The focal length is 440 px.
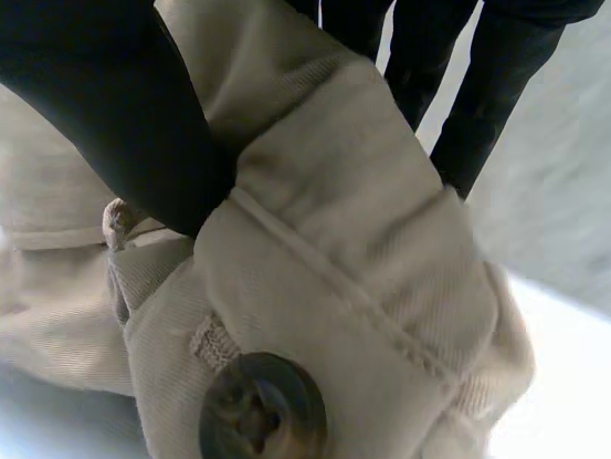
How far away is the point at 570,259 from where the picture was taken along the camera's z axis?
605 mm

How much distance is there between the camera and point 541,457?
370mm

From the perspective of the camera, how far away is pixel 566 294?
2.017 ft

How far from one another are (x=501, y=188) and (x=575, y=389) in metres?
0.304

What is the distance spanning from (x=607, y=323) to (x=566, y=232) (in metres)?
0.127

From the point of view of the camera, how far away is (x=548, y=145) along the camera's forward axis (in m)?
0.593

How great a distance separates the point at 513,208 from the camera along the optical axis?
2.063ft

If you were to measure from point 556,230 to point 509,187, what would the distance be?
8.5 cm

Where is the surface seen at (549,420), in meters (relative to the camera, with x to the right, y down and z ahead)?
(0.219, 0.171, 0.389)

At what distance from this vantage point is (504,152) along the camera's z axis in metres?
0.622

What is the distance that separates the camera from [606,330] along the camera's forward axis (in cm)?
55.2

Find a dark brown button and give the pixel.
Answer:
[264,426]

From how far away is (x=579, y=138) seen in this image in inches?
22.63

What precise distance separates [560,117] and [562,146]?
3.8 cm

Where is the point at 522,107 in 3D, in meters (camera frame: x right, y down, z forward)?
(0.293, -0.165, 0.599)
